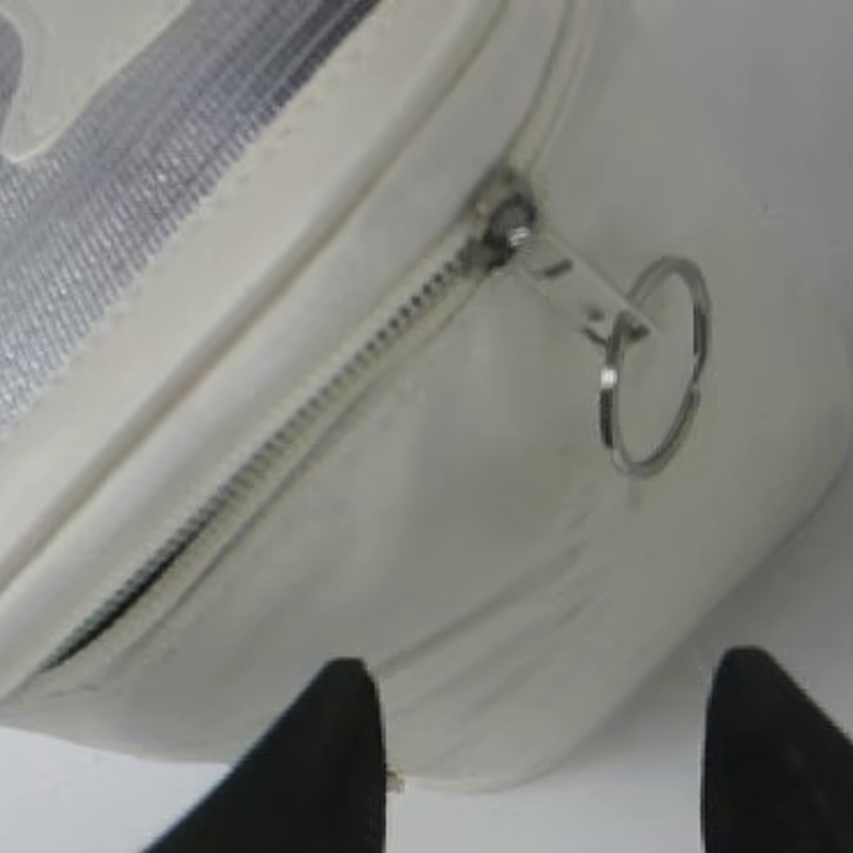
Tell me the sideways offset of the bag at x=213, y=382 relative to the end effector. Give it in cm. Left by 2.9 cm.
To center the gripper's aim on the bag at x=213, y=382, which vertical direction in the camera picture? Up.
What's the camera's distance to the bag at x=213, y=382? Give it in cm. 10.2 cm.
